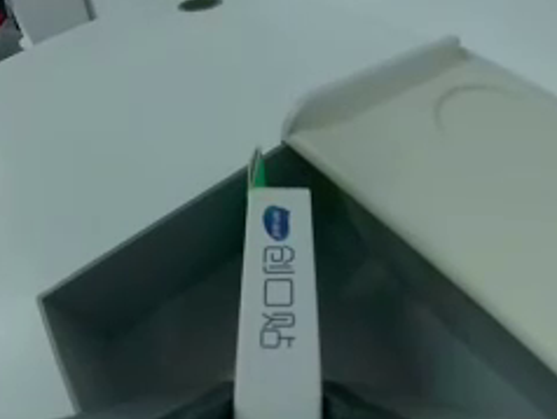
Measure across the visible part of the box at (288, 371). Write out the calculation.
Physical size ≈ 2.3 cm
Endpoints: (237, 371), (319, 371)
Apparent size = 319 − 237 = 82 px
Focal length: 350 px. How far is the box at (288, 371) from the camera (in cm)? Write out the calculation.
Depth = focal length × physical size ÷ apparent size = 350 × 2.3 ÷ 82 = 9.8 cm
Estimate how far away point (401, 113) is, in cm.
15.4
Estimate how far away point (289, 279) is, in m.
0.108
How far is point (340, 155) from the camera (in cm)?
13.9
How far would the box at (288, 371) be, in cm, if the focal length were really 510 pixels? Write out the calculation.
Depth = focal length × physical size ÷ apparent size = 510 × 2.3 ÷ 82 = 14.3 cm
